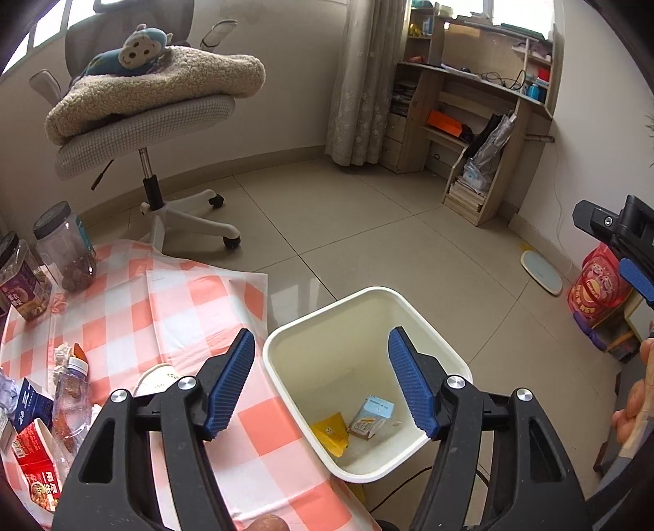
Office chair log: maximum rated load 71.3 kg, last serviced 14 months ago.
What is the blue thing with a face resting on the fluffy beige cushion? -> A stuffed toy
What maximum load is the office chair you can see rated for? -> The office chair is rated for a maximum load of 71.3 kg.
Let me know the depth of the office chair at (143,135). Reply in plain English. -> It's roughly 351 millimetres from the lens.
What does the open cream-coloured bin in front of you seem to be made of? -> Plastic
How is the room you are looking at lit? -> It is brightly lit, with daylight coming in through the windows at the top of the view.
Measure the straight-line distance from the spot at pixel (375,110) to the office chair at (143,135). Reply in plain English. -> My estimate is 1182 millimetres.
